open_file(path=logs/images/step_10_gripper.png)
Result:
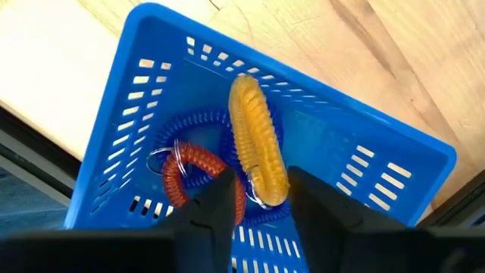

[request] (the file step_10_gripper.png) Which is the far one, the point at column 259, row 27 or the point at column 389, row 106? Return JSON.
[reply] {"value": "point at column 389, row 106"}
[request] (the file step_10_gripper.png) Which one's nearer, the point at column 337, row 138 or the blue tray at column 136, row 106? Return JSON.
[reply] {"value": "blue tray at column 136, row 106"}
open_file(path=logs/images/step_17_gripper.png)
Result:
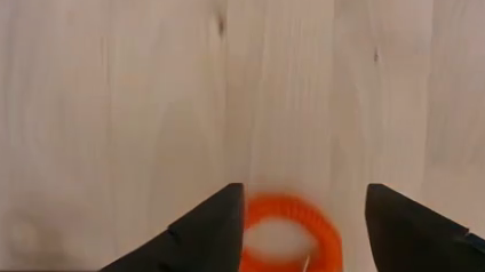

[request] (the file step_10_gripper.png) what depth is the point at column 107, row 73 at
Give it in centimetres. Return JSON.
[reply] {"value_cm": 13.7}
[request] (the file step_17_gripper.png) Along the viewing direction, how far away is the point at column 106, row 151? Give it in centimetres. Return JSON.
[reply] {"value_cm": 15.6}
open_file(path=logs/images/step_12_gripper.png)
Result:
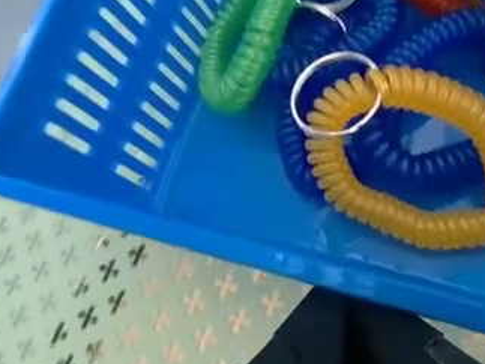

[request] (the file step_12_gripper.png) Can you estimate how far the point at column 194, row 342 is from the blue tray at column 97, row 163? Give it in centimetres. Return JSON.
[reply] {"value_cm": 5.7}
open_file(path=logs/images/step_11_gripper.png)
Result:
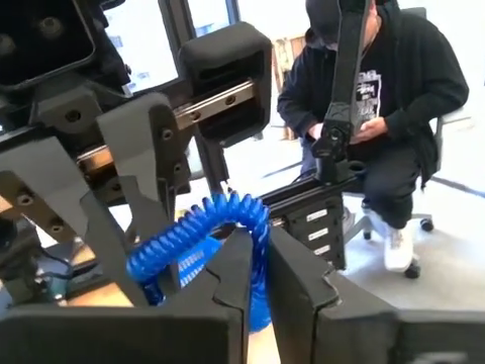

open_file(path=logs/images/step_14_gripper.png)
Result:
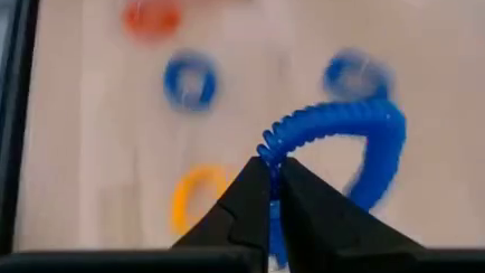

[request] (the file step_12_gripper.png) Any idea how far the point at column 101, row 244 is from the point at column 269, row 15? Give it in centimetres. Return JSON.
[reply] {"value_cm": 8.7}
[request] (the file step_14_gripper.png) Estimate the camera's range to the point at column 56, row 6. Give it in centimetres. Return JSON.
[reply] {"value_cm": 38.2}
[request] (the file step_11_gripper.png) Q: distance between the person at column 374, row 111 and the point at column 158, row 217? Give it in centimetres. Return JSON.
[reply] {"value_cm": 130.9}
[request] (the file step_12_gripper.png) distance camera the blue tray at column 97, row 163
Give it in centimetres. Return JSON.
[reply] {"value_cm": 13.8}
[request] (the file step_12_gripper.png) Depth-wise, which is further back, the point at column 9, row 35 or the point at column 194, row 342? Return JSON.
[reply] {"value": "point at column 9, row 35"}
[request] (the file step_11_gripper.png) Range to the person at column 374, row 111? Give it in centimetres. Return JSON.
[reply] {"value_cm": 128.3}
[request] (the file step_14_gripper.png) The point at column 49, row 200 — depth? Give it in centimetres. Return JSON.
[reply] {"value_cm": 28.3}
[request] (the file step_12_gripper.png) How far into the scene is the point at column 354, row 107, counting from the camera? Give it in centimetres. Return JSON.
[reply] {"value_cm": 12.0}
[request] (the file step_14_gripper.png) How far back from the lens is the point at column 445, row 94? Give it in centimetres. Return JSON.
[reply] {"value_cm": 30.5}
